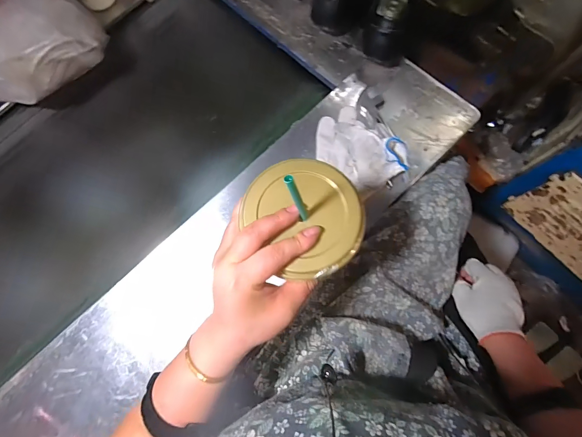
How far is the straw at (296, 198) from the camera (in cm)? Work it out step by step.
Edges: (286, 174), (306, 220)
Actual size ≈ 4.0 cm
Size in pixels = √((306 − 286)² + (220 − 174)²) = 50 px
Focal length ≈ 330 px
Distance = focal length × actual size ÷ size in pixels = 330 × 4.0 ÷ 50 = 26.4 cm
